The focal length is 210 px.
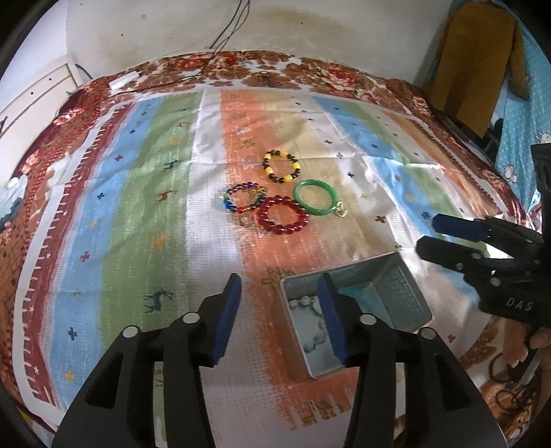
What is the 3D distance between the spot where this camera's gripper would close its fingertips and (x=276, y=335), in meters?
0.106

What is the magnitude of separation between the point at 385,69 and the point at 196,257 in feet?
4.525

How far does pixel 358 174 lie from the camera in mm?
391

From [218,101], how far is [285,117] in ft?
0.668

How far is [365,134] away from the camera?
1.708 ft

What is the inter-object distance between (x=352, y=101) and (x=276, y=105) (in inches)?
15.44

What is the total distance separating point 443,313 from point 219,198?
0.371m

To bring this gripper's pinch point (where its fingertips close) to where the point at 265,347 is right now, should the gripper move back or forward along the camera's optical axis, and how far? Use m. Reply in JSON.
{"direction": "forward", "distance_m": 0.061}

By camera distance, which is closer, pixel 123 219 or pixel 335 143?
pixel 123 219

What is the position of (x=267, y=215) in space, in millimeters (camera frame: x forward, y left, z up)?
(299, 16, 17)

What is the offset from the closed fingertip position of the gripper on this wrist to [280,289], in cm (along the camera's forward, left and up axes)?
(3.9, -0.1, -1.6)

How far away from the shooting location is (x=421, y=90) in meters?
0.871

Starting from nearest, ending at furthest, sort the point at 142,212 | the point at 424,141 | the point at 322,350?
the point at 322,350, the point at 142,212, the point at 424,141

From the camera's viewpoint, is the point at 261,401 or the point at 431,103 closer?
the point at 261,401

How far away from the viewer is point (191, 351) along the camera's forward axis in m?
0.061

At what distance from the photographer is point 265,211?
29.9 cm

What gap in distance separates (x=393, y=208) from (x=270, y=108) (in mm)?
411

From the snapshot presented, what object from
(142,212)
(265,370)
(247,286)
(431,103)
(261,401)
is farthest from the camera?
(431,103)

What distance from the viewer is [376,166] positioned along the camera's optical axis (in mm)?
421

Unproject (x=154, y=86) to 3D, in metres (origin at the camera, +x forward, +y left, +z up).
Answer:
(0.561, 0.468, 0.529)

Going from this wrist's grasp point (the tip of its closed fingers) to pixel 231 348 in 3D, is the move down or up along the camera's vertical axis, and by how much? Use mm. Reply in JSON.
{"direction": "down", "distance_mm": 86}

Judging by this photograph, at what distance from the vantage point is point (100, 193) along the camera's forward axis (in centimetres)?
26.6

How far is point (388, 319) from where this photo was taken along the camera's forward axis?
217mm

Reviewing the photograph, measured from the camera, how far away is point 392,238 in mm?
297

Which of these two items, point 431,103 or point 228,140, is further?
point 431,103

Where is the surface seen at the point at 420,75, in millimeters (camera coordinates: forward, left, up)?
(896, -939, 1010)

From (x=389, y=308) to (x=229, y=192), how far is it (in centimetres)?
27.2
